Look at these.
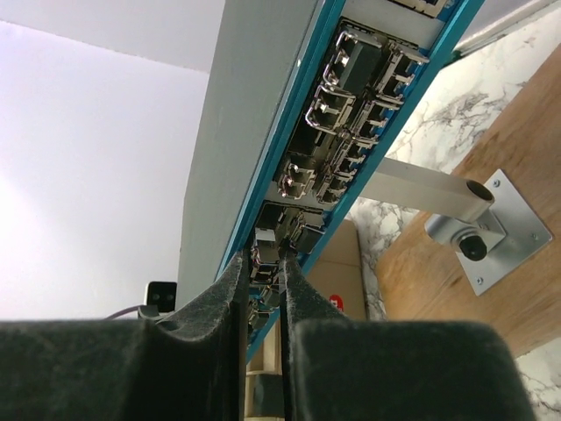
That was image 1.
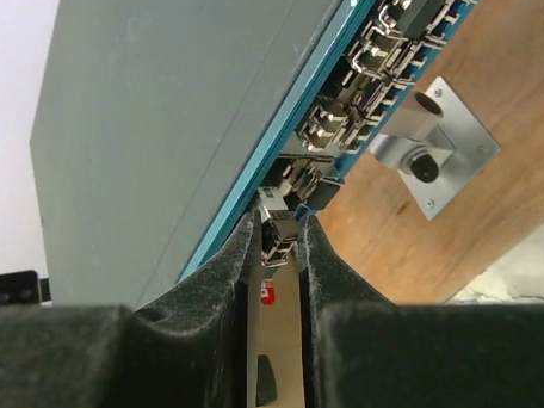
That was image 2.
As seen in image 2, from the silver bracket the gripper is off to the left.
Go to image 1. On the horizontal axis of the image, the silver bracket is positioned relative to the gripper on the right.
